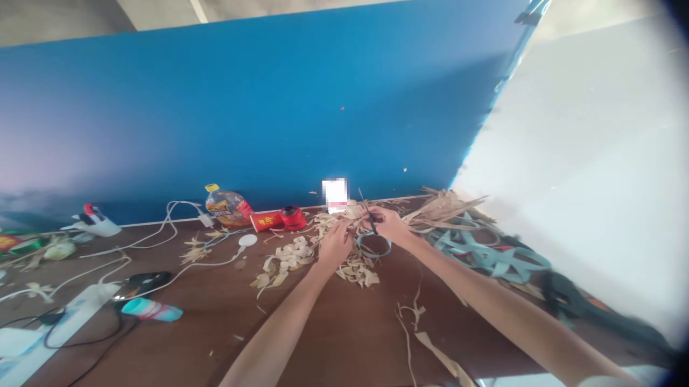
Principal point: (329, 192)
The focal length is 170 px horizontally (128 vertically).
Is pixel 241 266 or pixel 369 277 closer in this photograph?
pixel 369 277

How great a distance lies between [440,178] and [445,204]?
0.158 metres

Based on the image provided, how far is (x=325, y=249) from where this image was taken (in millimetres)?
377

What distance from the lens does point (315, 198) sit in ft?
1.966

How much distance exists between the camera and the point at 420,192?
1.984ft

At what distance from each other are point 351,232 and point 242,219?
36.6 centimetres

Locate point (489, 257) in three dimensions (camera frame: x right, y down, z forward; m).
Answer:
(0.351, 0.190, 0.371)

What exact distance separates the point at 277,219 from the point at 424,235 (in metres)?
0.431

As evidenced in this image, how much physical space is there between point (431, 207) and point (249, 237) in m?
0.526

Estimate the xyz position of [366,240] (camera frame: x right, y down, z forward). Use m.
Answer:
(0.100, 0.174, 0.467)

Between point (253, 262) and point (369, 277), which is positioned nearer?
point (369, 277)

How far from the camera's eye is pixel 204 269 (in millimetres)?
423

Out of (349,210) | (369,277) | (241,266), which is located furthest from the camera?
(349,210)

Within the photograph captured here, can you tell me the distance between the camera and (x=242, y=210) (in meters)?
0.535

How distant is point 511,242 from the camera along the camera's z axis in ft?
1.327

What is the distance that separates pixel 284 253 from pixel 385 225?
0.904 ft

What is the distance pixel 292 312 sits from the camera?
11.58 inches

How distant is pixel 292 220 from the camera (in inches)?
19.59

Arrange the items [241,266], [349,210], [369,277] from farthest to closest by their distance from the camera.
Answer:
[349,210] → [241,266] → [369,277]

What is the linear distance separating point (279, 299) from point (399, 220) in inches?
13.23

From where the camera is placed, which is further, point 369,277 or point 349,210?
point 349,210

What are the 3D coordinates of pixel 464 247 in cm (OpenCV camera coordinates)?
(31.6, 17.0, 39.6)

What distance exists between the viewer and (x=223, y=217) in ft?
1.737
